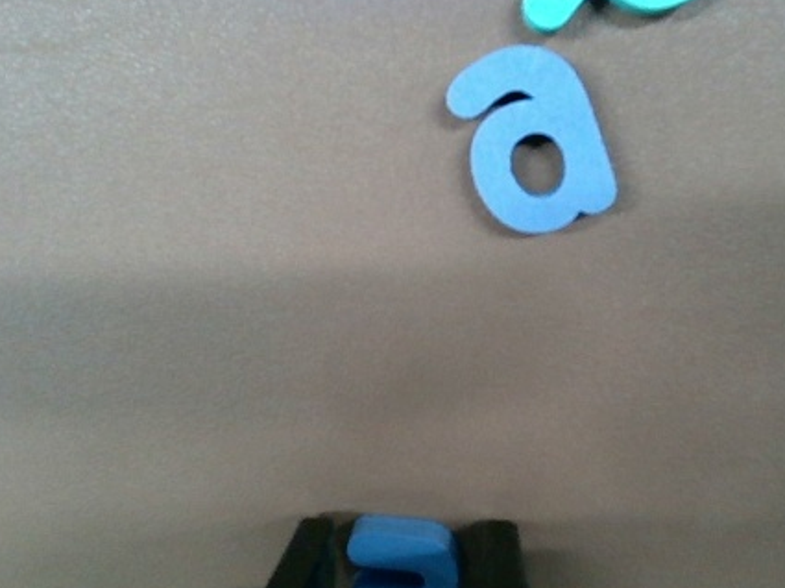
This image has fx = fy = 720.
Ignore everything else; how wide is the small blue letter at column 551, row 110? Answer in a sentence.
From the image, the width of the small blue letter at column 551, row 110 is estimated at 22 mm.

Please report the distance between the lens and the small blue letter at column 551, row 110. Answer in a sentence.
In this image, the depth of the small blue letter at column 551, row 110 is roughly 125 mm.

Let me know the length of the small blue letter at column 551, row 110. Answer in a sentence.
The longest side of the small blue letter at column 551, row 110 is approximately 32 mm.

